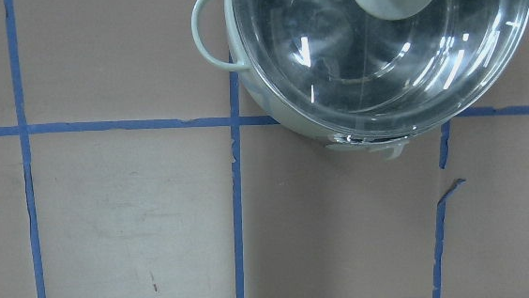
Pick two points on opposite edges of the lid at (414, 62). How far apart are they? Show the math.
True size ≈ 20.9 cm
Opposite edges: (251, 62), (507, 62)
Size in pixels = 507 - 251 = 256 px
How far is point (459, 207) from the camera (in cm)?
51.4
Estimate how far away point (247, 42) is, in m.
0.350
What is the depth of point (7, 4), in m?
0.469
